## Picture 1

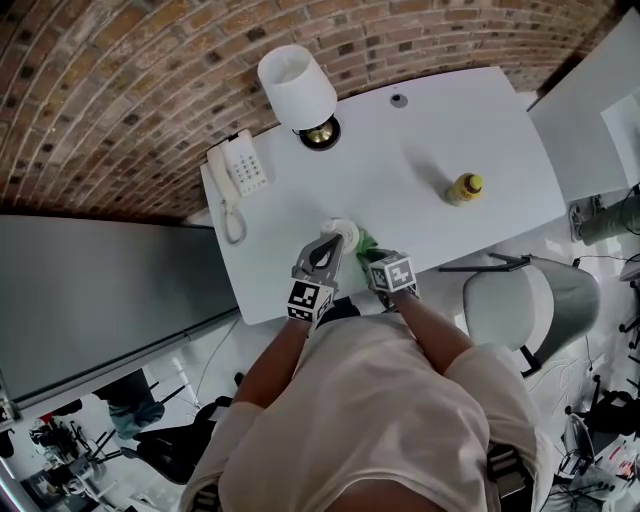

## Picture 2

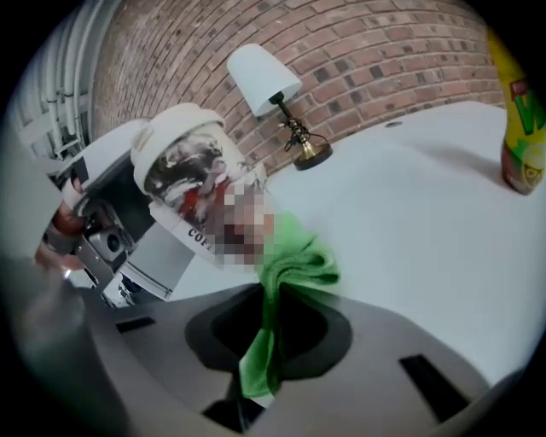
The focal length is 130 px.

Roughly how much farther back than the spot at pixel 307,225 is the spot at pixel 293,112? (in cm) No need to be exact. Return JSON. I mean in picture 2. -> {"value_cm": 17}
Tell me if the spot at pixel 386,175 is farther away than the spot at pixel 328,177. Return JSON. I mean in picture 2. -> {"value": false}
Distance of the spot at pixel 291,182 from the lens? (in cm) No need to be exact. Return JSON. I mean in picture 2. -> {"value_cm": 37}
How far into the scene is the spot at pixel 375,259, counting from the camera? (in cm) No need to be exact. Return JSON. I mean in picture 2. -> {"value_cm": 11}
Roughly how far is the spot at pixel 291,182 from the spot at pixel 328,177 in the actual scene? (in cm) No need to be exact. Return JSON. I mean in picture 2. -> {"value_cm": 12}
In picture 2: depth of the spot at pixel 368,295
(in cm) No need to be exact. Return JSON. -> {"value_cm": 9}
